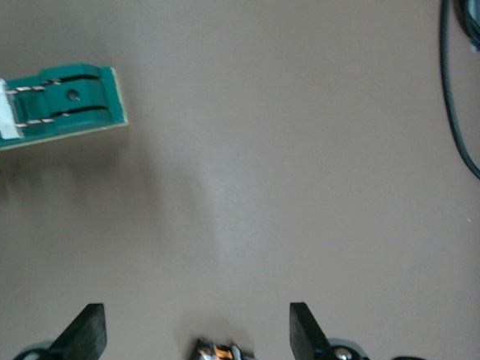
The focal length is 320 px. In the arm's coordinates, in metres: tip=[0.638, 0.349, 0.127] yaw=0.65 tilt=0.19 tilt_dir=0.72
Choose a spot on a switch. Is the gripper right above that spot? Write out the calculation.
Switch: at (39, 106)
Where the gripper would land: (177, 249)
Gap right in the image ≈ -0.100 m
Gap up in the image ≈ 0.121 m
Image right, in the arm's axes = (cos(yaw), sin(yaw)) = (cos(0.65), sin(0.65)) = (0.796, 0.605)
Image up, in the arm's axes = (-sin(yaw), cos(yaw)) = (-0.605, 0.796)
Move = gap right * image right + gap up * image up = -0.100 * (0.796, 0.605) + 0.121 * (-0.605, 0.796) = (-0.153, 0.036) m
New position = tip + move = (0.638, 0.349) + (-0.153, 0.036) = (0.485, 0.385) m
Length of the move = sqrt((-0.153)^2 + 0.036^2) = 0.157 m
Lined up (within 0.02 m)? 0.157 >= 0.02, so no
